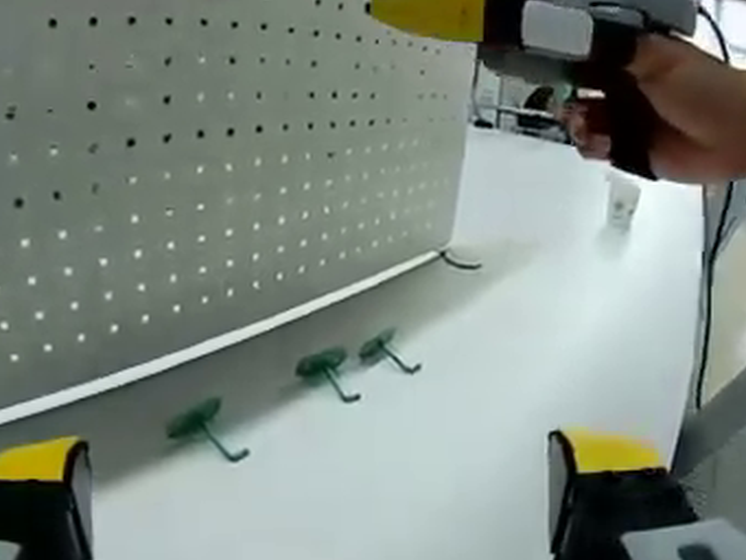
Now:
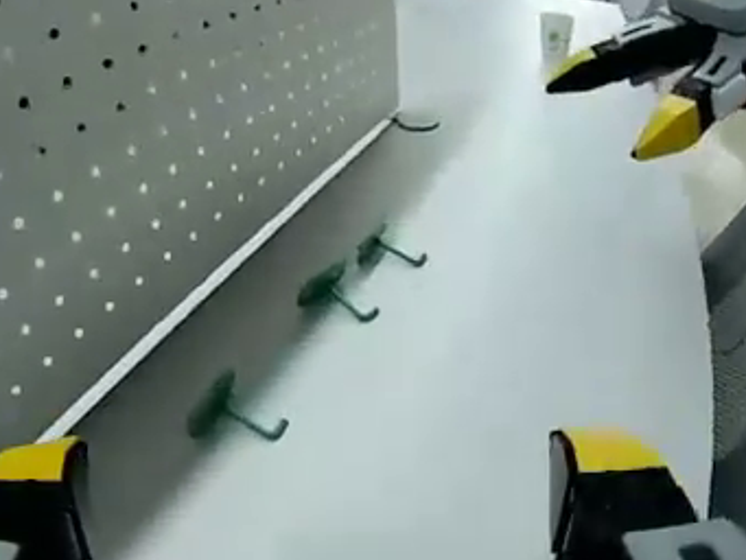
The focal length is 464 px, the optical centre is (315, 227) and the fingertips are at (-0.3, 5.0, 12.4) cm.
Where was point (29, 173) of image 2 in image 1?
[115, 195]
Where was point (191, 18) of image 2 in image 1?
[275, 118]
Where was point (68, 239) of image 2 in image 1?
[130, 254]
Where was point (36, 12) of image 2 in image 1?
[157, 79]
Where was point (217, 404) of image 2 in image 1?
[197, 421]
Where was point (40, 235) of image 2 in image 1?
[107, 243]
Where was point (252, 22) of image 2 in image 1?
[326, 135]
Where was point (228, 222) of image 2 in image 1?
[262, 292]
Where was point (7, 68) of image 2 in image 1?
[125, 113]
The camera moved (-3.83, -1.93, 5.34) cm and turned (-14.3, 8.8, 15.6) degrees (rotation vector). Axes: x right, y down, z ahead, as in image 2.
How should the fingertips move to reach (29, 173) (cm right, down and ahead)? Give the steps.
In image 1: (115, 195)
Lens distortion: too large to triangulate
Estimated depth ≈ 19.2 cm
Right of the camera ≈ -13.8 cm
Down from the camera ≈ -2.6 cm
From the fingertips = (right, down, depth) - fingertips = (-13.8, -2.6, 19.2) - (-0.3, 5.0, 12.4) = (-13.5, -7.6, 6.8) cm
Would closing now pinch that exact spot? no
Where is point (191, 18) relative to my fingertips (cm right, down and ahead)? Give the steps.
In image 1: (275, 118)
Lens distortion: too large to triangulate
Estimated depth ≈ 25.4 cm
Right of the camera ≈ -7.5 cm
Down from the camera ≈ -12.7 cm
From the fingertips = (right, down, depth) - fingertips = (-7.5, -12.7, 25.4) - (-0.3, 5.0, 12.4) = (-7.2, -17.7, 13.0) cm
Would closing now pinch that exact spot? no
